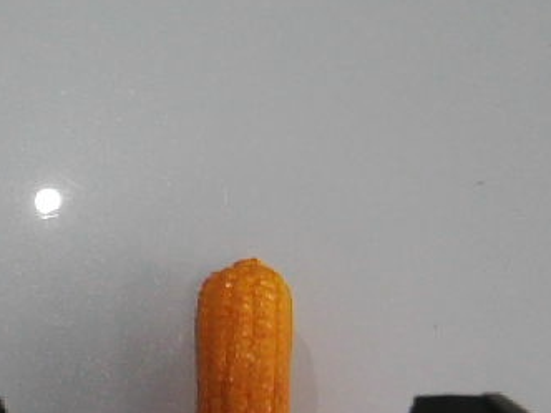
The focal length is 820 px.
How far into the scene is the surface at (455, 0), counting from the camera in centimeters? Leave out the unit. 50
How distant is the counter at (327, 77) from the surface at (63, 294) in centimeters? Leave out the unit. 19
Find which of the surface at (334, 354) and the counter at (327, 77) lies farther from the camera. counter at (327, 77)
How far does the camera sit from the surface at (63, 294) in centimeters? Leave out the unit. 40
Determine the distance from the surface at (297, 247) to the surface at (204, 266). (in centimeters) Leave out the unit. 5
